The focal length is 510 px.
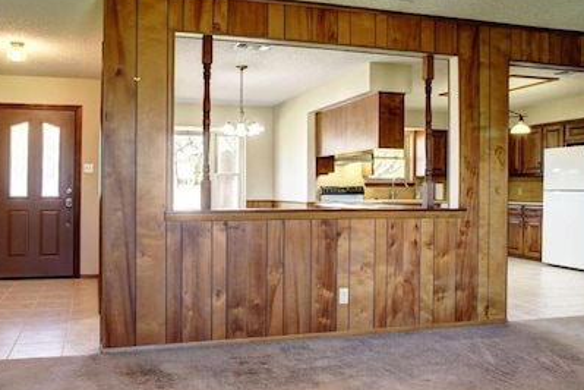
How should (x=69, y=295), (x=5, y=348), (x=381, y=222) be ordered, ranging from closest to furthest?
(x=5, y=348), (x=381, y=222), (x=69, y=295)

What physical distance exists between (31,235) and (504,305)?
500cm

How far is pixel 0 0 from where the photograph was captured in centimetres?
343

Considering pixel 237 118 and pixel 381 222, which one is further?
pixel 237 118

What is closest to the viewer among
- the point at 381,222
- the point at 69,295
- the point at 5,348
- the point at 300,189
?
the point at 5,348

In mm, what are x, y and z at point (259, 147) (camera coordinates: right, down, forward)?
(-531, -738, 8119)

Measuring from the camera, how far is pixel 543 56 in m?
4.63

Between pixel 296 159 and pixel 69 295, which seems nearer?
pixel 69 295

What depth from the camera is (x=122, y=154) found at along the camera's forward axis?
329 cm

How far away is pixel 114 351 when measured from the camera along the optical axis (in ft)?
10.5

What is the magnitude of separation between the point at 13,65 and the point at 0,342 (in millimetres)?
3202

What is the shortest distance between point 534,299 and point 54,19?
5.13 m

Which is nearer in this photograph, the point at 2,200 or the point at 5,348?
the point at 5,348

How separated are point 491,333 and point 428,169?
1.34 m

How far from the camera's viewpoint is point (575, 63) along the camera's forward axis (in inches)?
188

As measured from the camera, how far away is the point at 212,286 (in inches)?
138

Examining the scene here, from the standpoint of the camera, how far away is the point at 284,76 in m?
6.09

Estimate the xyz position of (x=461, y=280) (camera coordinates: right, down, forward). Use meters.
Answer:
(1.33, 0.69, 4.28)

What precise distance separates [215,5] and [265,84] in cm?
291

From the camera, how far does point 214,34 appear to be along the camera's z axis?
3562mm

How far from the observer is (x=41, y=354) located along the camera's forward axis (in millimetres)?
3104

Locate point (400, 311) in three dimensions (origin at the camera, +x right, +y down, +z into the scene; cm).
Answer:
(82, 91, 408)

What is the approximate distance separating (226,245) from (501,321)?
7.89 feet
